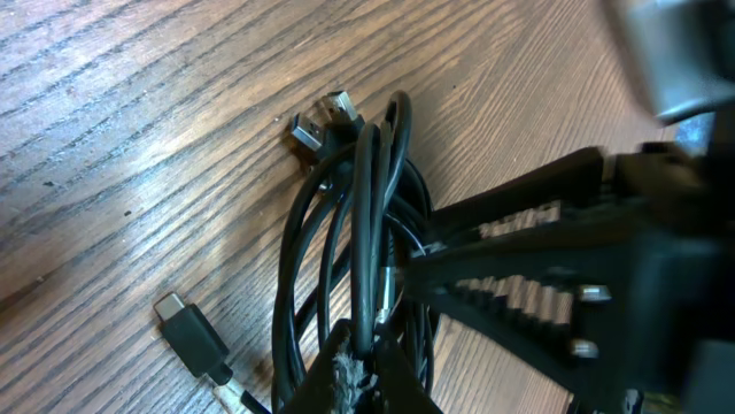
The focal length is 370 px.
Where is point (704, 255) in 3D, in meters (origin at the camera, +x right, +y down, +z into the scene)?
(0.084, 0.012, 0.092)

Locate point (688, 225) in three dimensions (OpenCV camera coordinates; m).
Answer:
(0.083, 0.005, 0.096)

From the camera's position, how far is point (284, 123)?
6.02 inches

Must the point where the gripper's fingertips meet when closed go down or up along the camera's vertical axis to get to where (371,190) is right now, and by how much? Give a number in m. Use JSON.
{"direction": "up", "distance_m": 0.039}

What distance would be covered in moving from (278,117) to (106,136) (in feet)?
0.196

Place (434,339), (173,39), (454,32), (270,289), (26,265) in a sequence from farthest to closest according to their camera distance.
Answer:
(454,32), (434,339), (270,289), (173,39), (26,265)

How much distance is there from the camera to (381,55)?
0.189 m

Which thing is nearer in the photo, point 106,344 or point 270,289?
point 106,344

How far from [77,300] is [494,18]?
28.0 centimetres

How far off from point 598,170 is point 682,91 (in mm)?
45

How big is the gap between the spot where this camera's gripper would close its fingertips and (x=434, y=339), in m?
0.099

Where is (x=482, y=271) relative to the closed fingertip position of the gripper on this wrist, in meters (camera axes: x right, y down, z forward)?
(0.040, -0.012, 0.032)

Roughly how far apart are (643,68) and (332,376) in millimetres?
125

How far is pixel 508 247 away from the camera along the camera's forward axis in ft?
0.395

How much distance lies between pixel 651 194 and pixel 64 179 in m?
0.174

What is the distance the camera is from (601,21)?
39.9 cm

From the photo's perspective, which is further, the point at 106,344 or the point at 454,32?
the point at 454,32

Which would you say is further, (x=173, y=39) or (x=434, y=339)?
(x=434, y=339)

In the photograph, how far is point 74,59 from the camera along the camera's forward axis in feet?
0.356

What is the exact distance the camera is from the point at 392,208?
0.169 metres

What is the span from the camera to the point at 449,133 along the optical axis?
0.735 ft

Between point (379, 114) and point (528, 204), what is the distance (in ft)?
0.271

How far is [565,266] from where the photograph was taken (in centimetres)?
11.0

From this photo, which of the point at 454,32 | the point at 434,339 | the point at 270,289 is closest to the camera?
the point at 270,289

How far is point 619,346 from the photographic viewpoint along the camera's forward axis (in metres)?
0.109

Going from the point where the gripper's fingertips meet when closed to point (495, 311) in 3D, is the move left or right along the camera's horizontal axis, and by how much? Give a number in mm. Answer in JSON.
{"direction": "right", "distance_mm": 47}

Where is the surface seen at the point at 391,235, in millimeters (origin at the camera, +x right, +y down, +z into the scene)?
(11, 13, 177)
